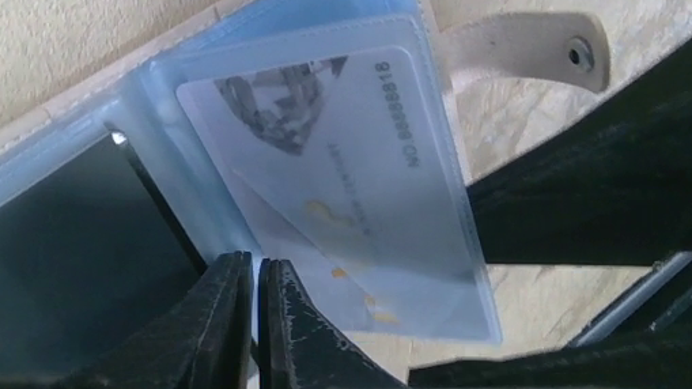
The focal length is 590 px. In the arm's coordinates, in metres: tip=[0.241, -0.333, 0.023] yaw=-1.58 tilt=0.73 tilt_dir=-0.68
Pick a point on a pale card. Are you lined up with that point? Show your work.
Pale card: pixel (340, 155)
Spot straight below the gripper: (232, 248)
Gap right in the image ≈ 0.011 m
Gap up in the image ≈ 0.033 m
Image right, in the arm's axes = (cos(yaw), sin(yaw)) = (cos(-1.58), sin(-1.58)) = (-0.009, -1.000)
Image up, in the arm's axes = (-sin(yaw), cos(yaw)) = (1.000, -0.009)
Move = gap right × image right + gap up × image up = 0.011 × (-0.009, -1.000) + 0.033 × (1.000, -0.009) = (0.033, -0.011) m
Target = tip + move = (0.241, -0.333) + (0.033, -0.011) = (0.274, -0.344) m
Distance to move = √(0.033² + (-0.011)²) = 0.035 m
Lined up (within 0.02 m)? 0.035 ≥ 0.02, so no
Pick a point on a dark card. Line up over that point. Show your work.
Dark card: pixel (41, 249)
Spot straight below the gripper: (232, 248)
Gap right in the image ≈ -0.048 m
Gap up in the image ≈ 0.013 m
Image right, in the arm's axes = (cos(yaw), sin(yaw)) = (cos(-1.58), sin(-1.58)) = (-0.009, -1.000)
Image up, in the arm's axes = (-sin(yaw), cos(yaw)) = (1.000, -0.009)
Move = gap right × image right + gap up × image up = -0.048 × (-0.009, -1.000) + 0.013 × (1.000, -0.009) = (0.013, 0.048) m
Target = tip + move = (0.241, -0.333) + (0.013, 0.048) = (0.254, -0.285) m
Distance to move = √(0.013² + 0.048²) = 0.050 m
Lined up before the move (within 0.02 m)? 0.050 ≥ 0.02, so no
